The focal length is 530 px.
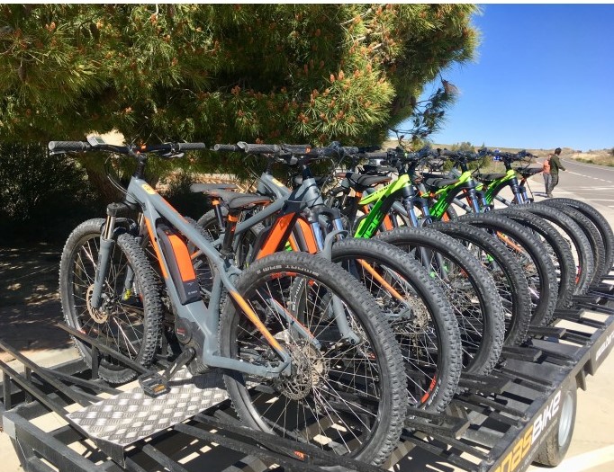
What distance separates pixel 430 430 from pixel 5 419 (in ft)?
6.33

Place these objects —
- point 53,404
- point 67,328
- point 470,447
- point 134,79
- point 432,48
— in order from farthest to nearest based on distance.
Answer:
point 432,48, point 134,79, point 67,328, point 53,404, point 470,447

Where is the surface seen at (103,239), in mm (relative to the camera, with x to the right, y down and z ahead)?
(-1208, 21, 3117)

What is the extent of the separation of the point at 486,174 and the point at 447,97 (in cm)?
263

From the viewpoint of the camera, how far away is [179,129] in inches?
189

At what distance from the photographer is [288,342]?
7.73ft

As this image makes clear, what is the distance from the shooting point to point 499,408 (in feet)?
7.87

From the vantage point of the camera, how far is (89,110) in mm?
4527

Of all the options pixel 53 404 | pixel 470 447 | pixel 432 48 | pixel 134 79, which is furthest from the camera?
pixel 432 48

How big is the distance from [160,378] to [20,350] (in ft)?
7.79

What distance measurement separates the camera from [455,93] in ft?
25.4

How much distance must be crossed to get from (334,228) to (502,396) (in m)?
1.23

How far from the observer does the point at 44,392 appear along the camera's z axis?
286 cm

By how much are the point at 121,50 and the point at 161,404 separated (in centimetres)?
245

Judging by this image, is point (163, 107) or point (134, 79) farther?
point (163, 107)

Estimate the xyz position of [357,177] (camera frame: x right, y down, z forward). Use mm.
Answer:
(395, -454, 4086)

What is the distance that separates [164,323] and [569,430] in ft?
8.20

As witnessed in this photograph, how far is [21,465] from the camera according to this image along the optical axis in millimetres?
2770

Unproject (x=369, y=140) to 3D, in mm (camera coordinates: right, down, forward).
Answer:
(737, -1124, 6199)

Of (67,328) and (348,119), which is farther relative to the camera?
(348,119)

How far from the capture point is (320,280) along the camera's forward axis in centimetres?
210

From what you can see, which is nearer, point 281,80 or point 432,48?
point 281,80

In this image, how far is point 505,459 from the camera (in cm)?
202
